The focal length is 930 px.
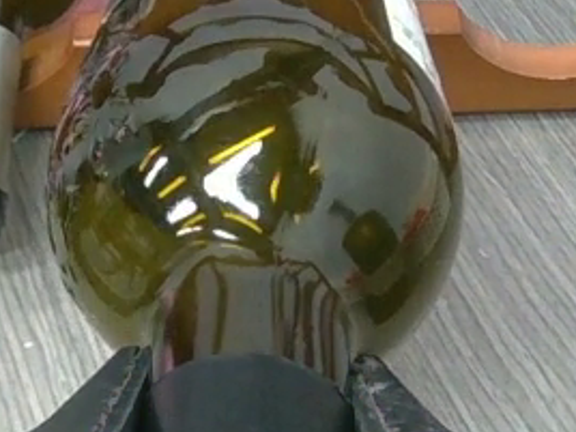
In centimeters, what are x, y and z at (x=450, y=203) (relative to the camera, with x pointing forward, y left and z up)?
(16.4, -2.8, 0.2)

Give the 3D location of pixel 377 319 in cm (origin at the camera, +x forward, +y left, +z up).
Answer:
(15.0, -1.4, -1.7)

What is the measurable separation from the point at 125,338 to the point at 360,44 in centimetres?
6.4

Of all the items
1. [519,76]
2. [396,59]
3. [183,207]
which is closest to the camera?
[183,207]

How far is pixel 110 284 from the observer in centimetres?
15.2

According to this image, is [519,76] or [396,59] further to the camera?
[519,76]

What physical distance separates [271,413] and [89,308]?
0.058 metres

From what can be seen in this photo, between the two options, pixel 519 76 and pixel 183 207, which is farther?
pixel 519 76

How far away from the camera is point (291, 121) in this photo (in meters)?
0.147

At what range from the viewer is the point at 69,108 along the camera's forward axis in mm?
171

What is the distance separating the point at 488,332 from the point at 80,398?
186 mm

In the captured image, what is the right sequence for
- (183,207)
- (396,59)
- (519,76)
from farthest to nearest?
(519,76) > (396,59) > (183,207)

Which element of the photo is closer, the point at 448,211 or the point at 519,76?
the point at 448,211

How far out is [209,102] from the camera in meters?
0.149

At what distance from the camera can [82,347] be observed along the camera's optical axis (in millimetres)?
284

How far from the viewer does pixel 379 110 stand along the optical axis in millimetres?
155

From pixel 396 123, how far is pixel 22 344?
17.1 centimetres

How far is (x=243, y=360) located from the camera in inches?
4.64

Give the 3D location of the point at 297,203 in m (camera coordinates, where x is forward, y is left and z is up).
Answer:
(0.143, -0.001, 0.002)

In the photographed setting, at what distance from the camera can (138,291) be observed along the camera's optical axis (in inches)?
5.76

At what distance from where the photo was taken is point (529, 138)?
324mm

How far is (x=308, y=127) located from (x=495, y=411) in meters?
0.153
